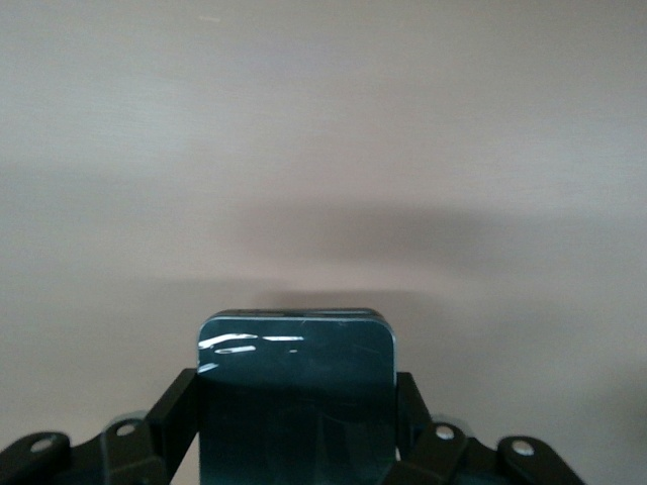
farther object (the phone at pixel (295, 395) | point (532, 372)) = Point (532, 372)
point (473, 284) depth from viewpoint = 8.5 inches
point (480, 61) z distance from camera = 7.7 inches
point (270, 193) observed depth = 8.1 inches
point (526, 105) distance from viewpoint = 7.9 inches
